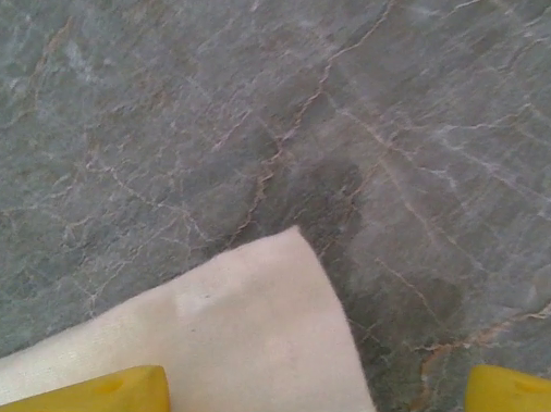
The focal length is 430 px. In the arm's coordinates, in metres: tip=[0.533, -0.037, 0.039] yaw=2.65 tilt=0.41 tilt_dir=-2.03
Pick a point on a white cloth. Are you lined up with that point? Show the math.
White cloth: pixel (248, 334)
Where the gripper would land: (316, 371)
Offset right in the picture ≈ -0.017 m
Offset up in the picture ≈ 0.008 m
Picture right, in the arm's axes = (cos(yaw), sin(yaw)) = (cos(2.65), sin(2.65)) = (-0.882, 0.472)
Picture up, in the arm's axes = (-sin(yaw), cos(yaw)) = (-0.472, -0.882)
Move = offset right · picture right + offset up · picture up = -0.017 · (-0.882, 0.472) + 0.008 · (-0.472, -0.882) = (0.011, -0.015) m
Target = tip + move = (0.533, -0.037) + (0.011, -0.015) = (0.544, -0.052) m
Length of the move = √(0.011² + (-0.015)²) = 0.019 m
Lined up (within 0.02 m)? 0.019 < 0.02, so yes
